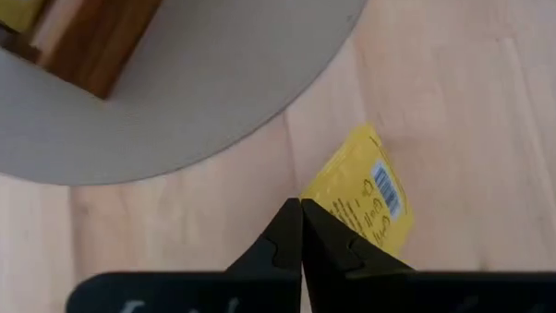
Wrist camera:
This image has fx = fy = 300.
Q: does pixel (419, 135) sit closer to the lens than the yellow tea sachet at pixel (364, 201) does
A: No.
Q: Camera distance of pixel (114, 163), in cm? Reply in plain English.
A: Estimated at 17.9 cm.
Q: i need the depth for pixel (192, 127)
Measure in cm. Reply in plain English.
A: I'd say 18.0 cm.
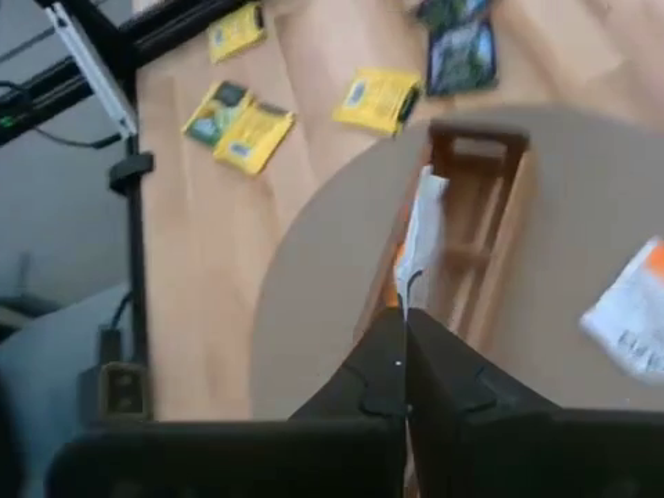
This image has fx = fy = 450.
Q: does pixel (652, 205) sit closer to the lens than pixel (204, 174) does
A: Yes.
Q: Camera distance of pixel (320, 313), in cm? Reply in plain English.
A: Estimated at 36.4 cm.
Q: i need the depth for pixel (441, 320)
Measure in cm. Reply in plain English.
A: I'd say 31.7 cm.
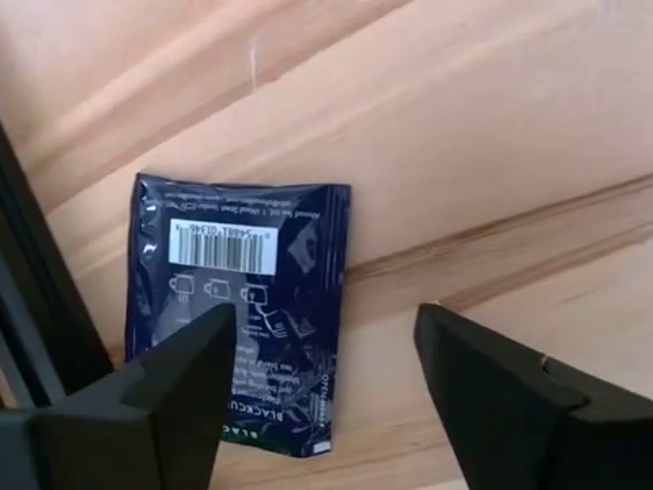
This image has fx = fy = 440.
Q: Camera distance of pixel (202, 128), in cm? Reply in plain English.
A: Estimated at 11.6 cm.
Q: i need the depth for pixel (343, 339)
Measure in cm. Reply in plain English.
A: I'd say 11.6 cm.
